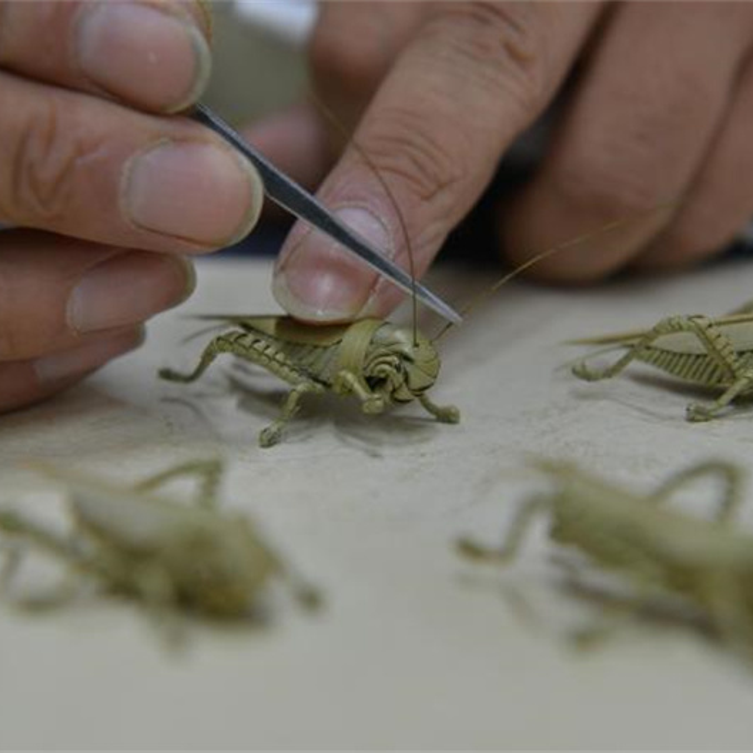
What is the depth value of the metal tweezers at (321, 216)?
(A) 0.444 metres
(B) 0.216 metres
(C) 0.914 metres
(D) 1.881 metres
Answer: (B) 0.216 metres
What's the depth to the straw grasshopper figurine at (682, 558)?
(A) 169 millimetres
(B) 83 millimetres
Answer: (A) 169 millimetres
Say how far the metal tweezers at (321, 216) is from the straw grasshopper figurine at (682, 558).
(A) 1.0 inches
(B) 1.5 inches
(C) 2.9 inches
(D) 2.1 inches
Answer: (C) 2.9 inches
